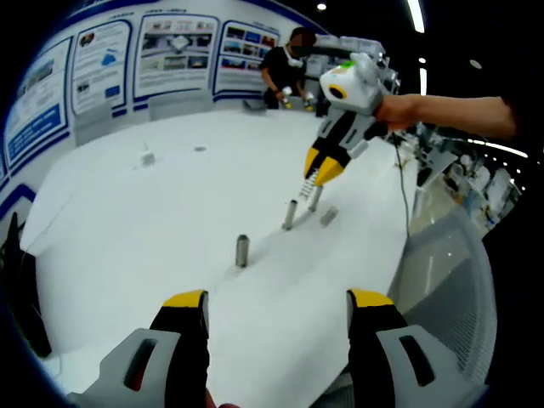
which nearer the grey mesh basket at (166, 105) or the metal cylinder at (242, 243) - The metal cylinder.
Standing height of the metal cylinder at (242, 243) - 5.6 cm.
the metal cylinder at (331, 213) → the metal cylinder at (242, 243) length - 21.4 cm.
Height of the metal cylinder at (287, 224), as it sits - 5.6 cm.
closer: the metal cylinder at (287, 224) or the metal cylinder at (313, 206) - The metal cylinder at (287, 224).
